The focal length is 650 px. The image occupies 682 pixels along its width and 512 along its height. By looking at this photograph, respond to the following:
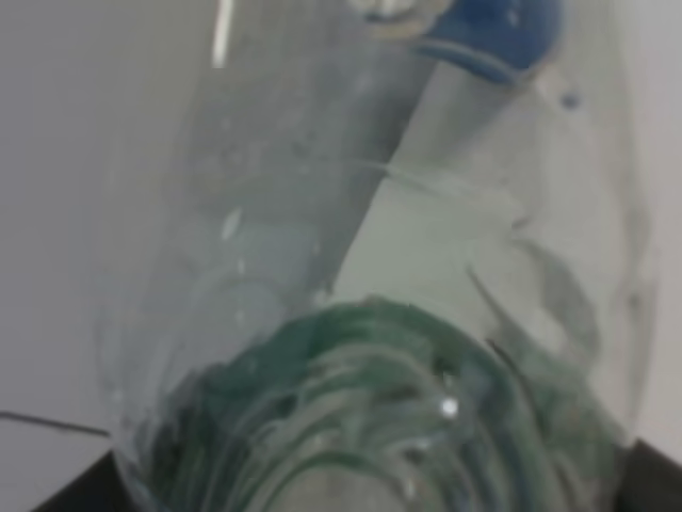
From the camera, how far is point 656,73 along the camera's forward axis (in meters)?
0.274

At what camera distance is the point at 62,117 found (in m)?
0.317

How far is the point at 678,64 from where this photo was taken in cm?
26.5

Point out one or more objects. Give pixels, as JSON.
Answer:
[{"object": "bottle", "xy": [373, 321]}]

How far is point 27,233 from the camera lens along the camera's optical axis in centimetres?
32.9

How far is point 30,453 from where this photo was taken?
0.365 meters

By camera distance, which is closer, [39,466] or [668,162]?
[668,162]

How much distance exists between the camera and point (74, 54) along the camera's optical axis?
0.313m

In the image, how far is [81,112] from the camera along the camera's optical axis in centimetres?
31.8

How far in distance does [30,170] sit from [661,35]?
293mm

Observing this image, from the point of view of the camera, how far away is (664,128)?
0.276 meters

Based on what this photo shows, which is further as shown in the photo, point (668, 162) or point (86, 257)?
point (86, 257)

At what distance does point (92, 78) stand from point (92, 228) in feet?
0.243

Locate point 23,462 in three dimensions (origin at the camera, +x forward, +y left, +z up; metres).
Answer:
(0.365, 0.177, -0.117)

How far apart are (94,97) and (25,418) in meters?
0.179

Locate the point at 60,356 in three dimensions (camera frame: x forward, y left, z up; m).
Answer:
(0.352, 0.151, -0.056)

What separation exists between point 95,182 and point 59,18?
0.257 feet
